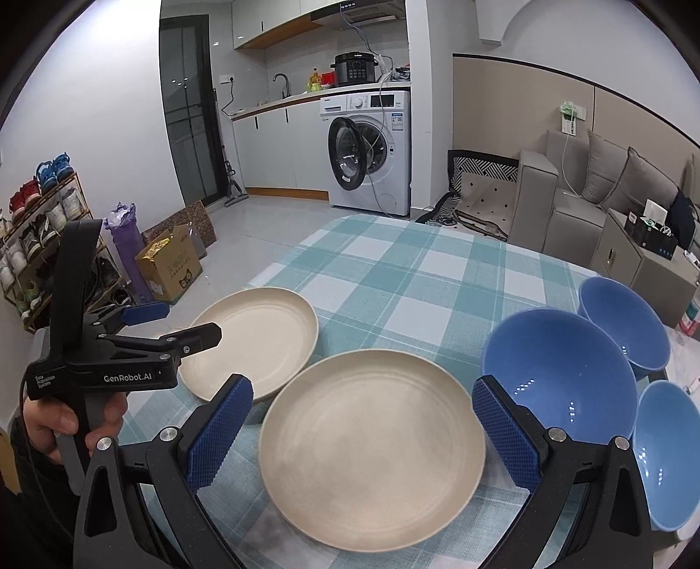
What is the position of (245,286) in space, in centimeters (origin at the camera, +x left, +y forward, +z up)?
(20.4, 43.7, 2.9)

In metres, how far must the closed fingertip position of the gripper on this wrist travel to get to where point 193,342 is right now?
0.124

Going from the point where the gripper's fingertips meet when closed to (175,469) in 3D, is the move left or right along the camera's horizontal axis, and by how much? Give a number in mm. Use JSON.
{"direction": "left", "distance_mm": 51}

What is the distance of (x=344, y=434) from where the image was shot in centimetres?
23.4

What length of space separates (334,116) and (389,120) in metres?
0.379

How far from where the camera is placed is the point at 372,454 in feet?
0.705

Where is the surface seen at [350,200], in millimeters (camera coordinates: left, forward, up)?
(83, 1778, 715)

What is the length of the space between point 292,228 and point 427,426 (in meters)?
1.655

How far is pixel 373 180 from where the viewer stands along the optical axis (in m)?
1.597

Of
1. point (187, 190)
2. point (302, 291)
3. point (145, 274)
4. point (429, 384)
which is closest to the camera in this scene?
point (429, 384)

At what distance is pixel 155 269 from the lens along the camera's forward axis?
0.994 m

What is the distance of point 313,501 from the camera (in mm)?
180

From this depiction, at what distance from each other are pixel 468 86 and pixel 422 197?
3.187ft

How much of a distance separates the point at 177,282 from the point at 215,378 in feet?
3.868

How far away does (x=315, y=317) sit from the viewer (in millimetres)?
329

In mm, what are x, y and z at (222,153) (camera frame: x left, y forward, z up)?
(1351, 2028, 1436)

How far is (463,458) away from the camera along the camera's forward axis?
19.6cm

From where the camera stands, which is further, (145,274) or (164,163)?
(164,163)

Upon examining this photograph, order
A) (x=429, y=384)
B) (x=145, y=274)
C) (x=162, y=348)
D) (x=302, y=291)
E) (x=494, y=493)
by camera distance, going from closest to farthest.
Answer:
(x=162, y=348) < (x=494, y=493) < (x=429, y=384) < (x=302, y=291) < (x=145, y=274)

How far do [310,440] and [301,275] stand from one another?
0.289 meters

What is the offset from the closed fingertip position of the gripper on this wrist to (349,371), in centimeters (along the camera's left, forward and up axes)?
(1.5, 14.8, -3.5)

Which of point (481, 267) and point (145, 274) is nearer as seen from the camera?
point (481, 267)

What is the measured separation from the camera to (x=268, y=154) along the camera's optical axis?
2.003 metres

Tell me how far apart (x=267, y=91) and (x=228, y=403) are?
3169 millimetres

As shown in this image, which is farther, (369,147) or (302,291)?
(369,147)

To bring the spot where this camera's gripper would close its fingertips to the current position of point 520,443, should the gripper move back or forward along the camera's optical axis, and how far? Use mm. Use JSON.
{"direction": "back", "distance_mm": 64}

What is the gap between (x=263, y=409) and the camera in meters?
0.262
